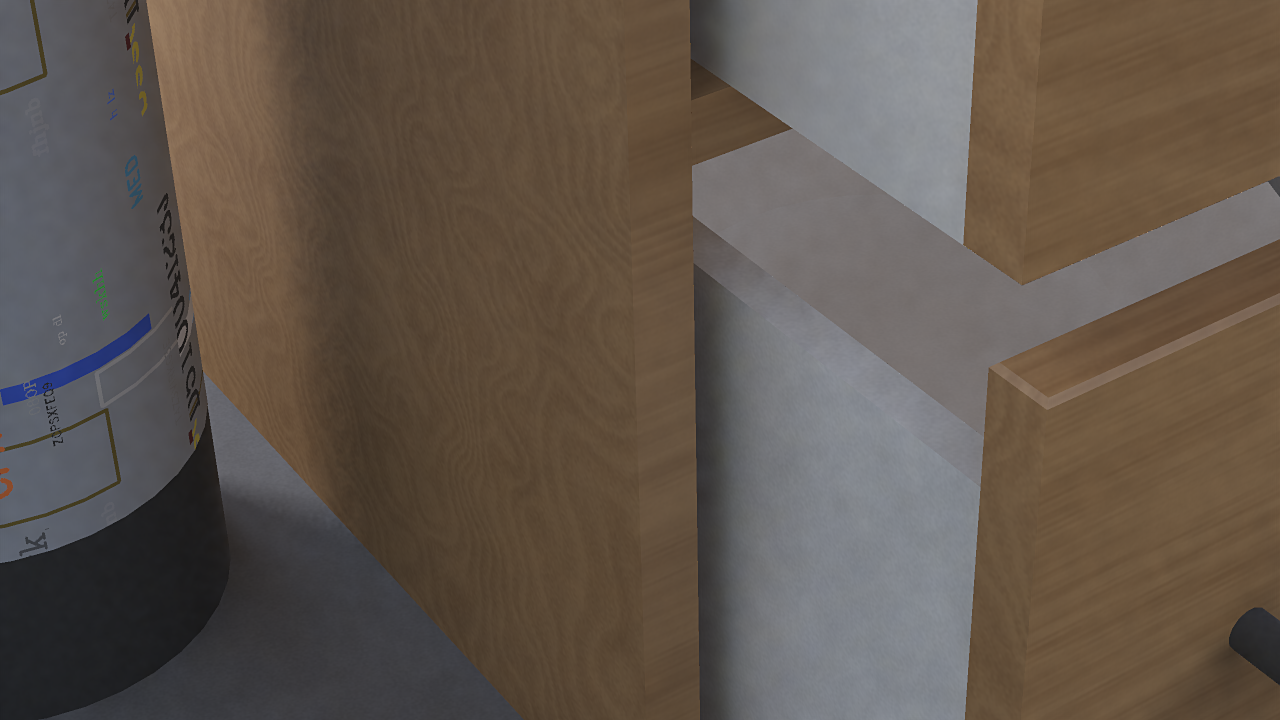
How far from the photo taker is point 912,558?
1.263 feet

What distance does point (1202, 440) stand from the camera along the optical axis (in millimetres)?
362

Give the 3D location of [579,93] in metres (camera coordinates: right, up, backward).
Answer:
(-0.009, 0.040, -0.383)

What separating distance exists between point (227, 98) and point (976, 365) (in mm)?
170

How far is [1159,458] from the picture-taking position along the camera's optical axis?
358 mm

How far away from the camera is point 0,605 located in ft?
1.568

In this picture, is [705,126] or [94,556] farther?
[94,556]

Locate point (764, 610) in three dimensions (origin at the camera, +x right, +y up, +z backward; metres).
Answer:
(0.021, -0.043, -0.432)

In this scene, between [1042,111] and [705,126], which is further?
[705,126]

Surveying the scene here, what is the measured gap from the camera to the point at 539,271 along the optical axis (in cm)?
41.7

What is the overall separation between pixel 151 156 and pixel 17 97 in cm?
4.1

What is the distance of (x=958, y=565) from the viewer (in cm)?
37.4

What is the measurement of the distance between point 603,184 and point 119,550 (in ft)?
0.493

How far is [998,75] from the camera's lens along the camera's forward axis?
1.056 feet

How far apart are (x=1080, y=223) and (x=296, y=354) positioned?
23.7 centimetres

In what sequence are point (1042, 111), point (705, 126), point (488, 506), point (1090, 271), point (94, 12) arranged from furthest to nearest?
point (1090, 271), point (488, 506), point (94, 12), point (705, 126), point (1042, 111)

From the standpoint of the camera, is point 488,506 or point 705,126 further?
point 488,506

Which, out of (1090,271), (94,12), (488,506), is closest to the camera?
(94,12)

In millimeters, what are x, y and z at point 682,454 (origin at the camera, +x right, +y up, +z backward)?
(7, -15, -415)

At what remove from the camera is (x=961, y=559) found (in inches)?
14.69

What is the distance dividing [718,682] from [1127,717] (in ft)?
0.304

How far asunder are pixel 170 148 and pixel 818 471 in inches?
8.35

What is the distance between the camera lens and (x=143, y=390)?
47.5 cm
